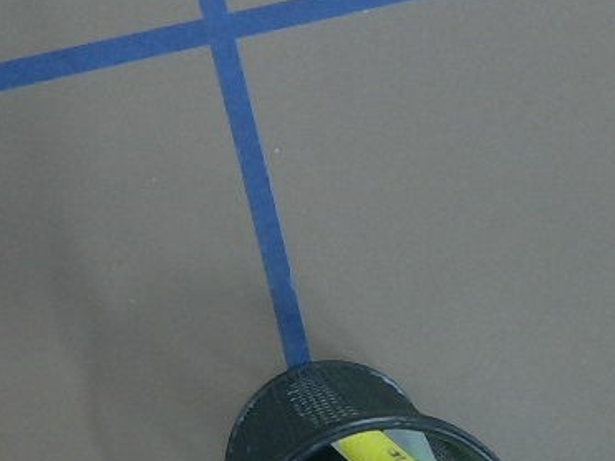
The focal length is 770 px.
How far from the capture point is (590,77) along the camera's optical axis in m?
0.318

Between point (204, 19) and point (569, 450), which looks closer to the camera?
point (204, 19)

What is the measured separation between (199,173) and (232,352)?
0.234 ft

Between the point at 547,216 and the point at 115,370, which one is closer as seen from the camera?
the point at 115,370

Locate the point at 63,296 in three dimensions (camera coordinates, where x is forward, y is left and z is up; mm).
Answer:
(293, 93, -25)

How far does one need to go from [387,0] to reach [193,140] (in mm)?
94

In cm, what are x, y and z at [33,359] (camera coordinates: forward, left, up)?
(29.3, 10.4, -4.9)

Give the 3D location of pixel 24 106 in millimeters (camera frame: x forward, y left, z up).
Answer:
(289, 106, 46)

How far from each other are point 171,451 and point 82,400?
0.040m

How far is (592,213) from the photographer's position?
0.321m

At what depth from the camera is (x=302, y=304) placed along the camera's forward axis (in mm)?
306

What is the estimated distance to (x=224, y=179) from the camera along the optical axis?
0.300 m

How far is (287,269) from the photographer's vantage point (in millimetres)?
305

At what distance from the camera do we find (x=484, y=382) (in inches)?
12.51

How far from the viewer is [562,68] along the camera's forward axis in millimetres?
317

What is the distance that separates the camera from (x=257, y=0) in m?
0.299

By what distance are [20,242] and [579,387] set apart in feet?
0.766

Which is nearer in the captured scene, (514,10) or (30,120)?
(30,120)

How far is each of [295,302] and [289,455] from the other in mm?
91

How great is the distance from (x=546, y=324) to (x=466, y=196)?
64 millimetres

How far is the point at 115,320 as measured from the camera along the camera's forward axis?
296 millimetres
